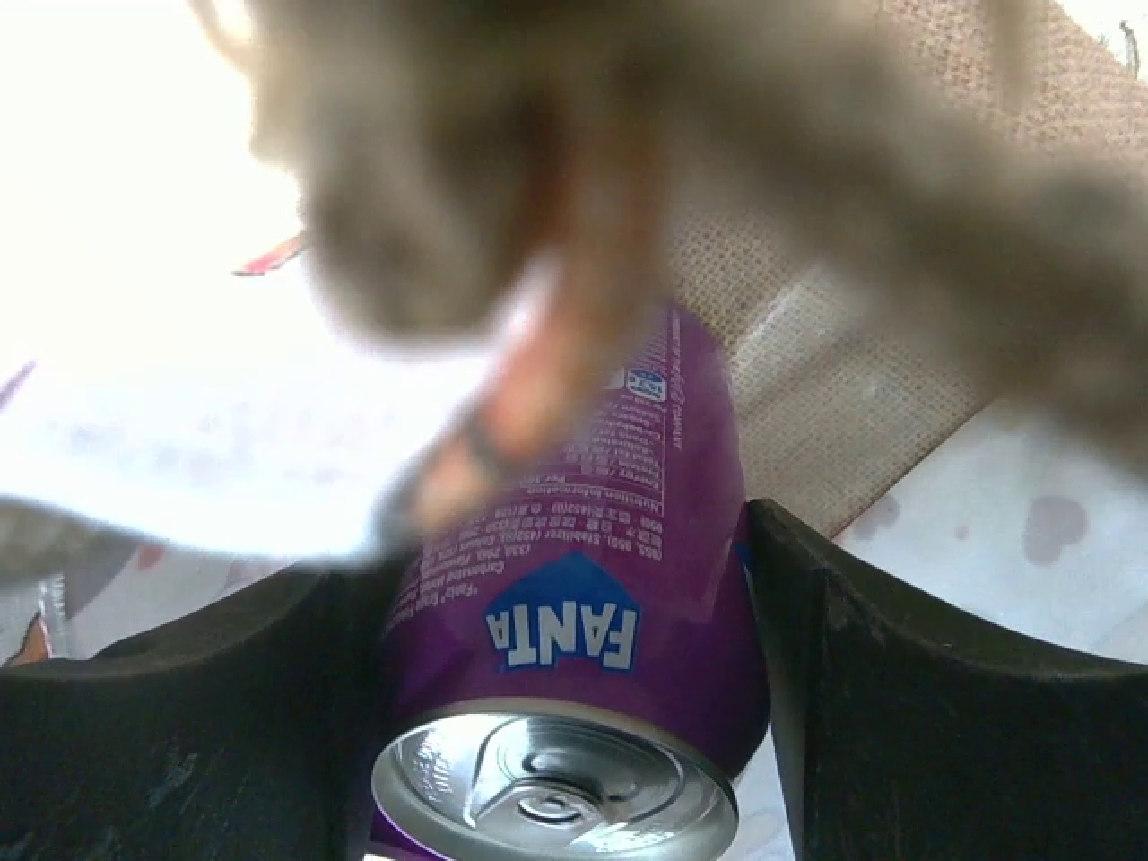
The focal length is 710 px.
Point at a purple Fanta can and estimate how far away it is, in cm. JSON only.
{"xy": [576, 662], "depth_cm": 8.9}
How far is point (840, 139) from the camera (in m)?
0.145
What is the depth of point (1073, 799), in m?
0.042
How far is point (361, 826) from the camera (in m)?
0.084
